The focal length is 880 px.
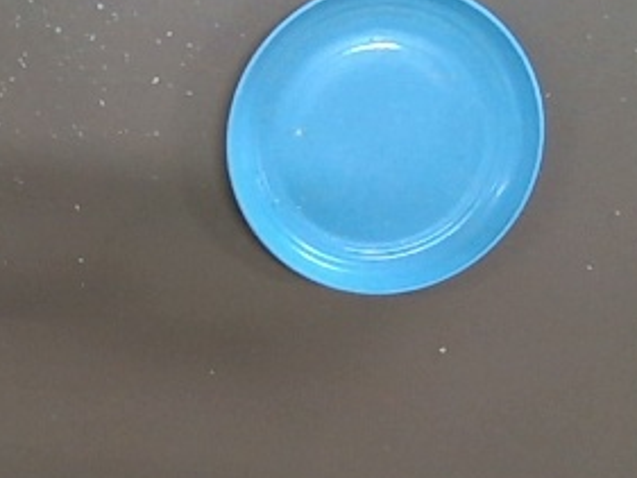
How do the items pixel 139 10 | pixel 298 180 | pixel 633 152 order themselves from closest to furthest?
pixel 139 10 < pixel 298 180 < pixel 633 152

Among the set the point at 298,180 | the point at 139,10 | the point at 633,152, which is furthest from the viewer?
the point at 633,152

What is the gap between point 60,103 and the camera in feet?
1.760

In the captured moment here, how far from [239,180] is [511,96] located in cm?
17.8

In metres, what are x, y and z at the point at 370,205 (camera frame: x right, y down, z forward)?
(0.032, -0.022, 0.581)

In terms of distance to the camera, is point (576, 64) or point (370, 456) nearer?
point (576, 64)

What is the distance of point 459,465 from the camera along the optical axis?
0.654 m

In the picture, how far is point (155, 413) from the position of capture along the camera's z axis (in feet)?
1.987

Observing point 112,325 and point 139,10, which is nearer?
point 139,10

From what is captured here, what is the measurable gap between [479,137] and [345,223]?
10.1 cm

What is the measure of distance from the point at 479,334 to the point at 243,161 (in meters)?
0.209

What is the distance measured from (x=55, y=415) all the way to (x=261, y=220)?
20.1 centimetres

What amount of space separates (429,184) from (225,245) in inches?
5.45

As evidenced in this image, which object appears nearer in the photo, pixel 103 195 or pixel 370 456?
pixel 103 195

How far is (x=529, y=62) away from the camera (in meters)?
0.578

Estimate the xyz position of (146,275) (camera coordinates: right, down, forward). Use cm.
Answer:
(-11.5, 2.4, 57.7)

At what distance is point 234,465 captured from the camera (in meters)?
0.627

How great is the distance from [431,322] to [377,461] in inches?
4.34

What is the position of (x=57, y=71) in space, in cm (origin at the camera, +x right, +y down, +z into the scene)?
(-16.3, -10.5, 53.1)

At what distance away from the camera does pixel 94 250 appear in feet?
1.858

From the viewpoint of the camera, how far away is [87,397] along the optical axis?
594 millimetres

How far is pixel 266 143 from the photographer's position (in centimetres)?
55.8

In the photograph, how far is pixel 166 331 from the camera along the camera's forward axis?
590 millimetres
